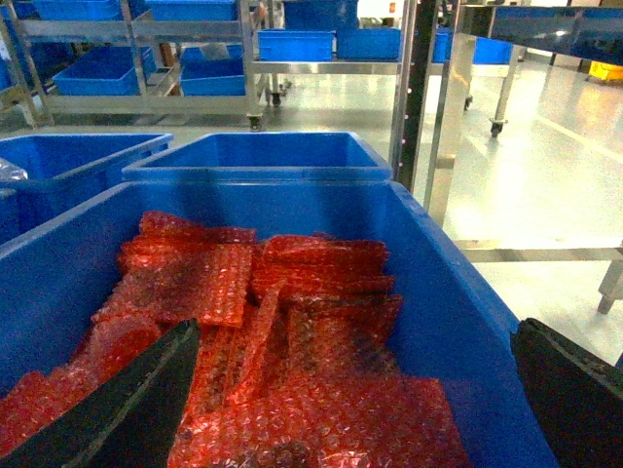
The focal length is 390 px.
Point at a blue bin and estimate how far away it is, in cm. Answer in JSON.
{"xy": [219, 156], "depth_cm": 92.2}
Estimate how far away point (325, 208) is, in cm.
49.8
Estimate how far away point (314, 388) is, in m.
0.250
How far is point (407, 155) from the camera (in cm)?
77.1
